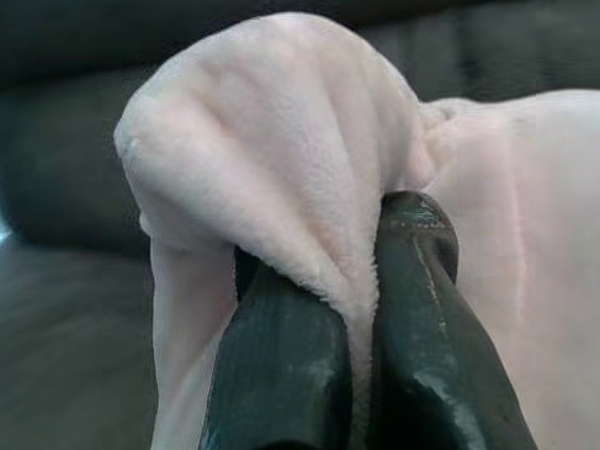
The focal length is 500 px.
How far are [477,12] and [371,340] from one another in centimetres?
82.7

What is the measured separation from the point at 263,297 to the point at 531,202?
0.07 m

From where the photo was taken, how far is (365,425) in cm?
6.2

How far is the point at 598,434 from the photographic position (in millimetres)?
82

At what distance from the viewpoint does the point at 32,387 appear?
401 millimetres

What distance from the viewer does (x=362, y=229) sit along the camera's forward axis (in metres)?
0.07

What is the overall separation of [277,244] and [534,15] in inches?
34.83

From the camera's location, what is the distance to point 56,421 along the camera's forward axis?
370 millimetres

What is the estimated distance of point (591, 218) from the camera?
0.339 ft

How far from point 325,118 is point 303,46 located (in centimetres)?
1.3

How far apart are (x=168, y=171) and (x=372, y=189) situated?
0.095ft

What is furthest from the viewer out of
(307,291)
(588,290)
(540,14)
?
(540,14)

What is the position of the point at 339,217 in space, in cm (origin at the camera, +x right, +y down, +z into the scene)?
(0.5, -0.1, 6.4)

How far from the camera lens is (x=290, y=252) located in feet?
0.20

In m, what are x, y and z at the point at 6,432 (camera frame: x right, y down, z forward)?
(-0.206, 0.145, 0.362)

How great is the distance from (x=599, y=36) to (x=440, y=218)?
928 mm

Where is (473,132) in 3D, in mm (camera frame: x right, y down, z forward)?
(40, -21, 114)

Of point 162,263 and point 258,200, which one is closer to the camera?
point 258,200

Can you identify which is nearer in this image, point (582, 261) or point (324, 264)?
point (324, 264)

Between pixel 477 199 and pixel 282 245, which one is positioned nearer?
pixel 282 245

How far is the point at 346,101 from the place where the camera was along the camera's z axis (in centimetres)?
7.4

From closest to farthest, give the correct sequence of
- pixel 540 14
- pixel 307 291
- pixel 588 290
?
pixel 307 291 < pixel 588 290 < pixel 540 14

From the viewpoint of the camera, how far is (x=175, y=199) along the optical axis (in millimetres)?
71
